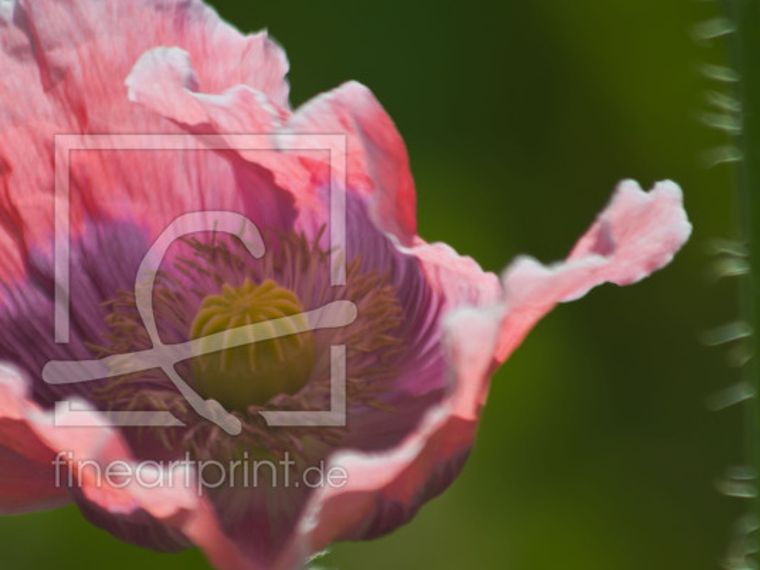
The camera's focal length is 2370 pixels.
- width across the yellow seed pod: 1.5 centimetres
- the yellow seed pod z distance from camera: 26.7 centimetres
